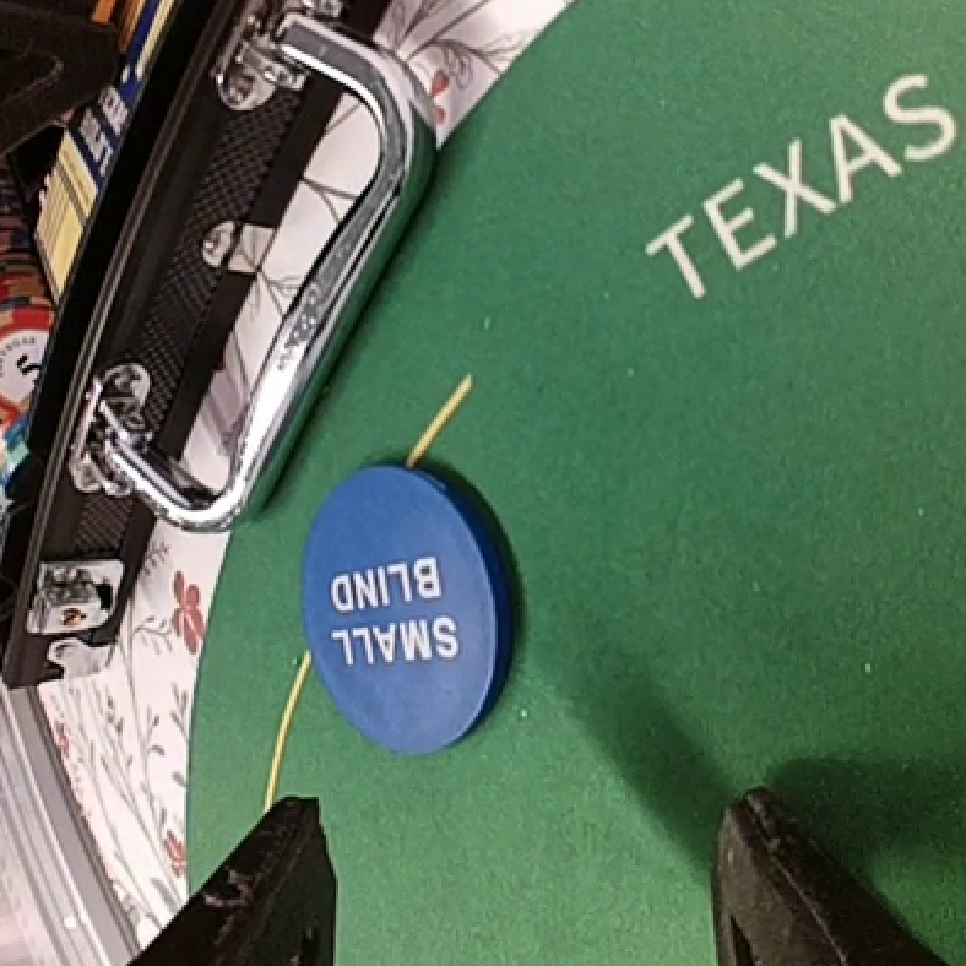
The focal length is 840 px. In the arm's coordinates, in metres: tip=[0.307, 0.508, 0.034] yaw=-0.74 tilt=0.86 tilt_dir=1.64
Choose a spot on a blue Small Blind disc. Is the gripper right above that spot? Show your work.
Blue Small Blind disc: at (405, 609)
Going straight down, the gripper lands at: (613, 790)
Error right in the image ~ -0.036 m
Error up in the image ~ 0.025 m
Image right, in the arm's axes = (cos(yaw), sin(yaw)) = (cos(-0.74), sin(-0.74)) = (0.738, -0.674)
Image up, in the arm's axes = (-sin(yaw), cos(yaw)) = (0.674, 0.738)
Move = error right * image right + error up * image up = -0.036 * (0.738, -0.674) + 0.025 * (0.674, 0.738) = (-0.010, 0.043) m
New position = tip + move = (0.307, 0.508) + (-0.010, 0.043) = (0.297, 0.551) m
Length of the move = sqrt((-0.010)**2 + 0.043**2) = 0.044 m
Lined up (within 0.02 m)? 0.044 >= 0.02, so no
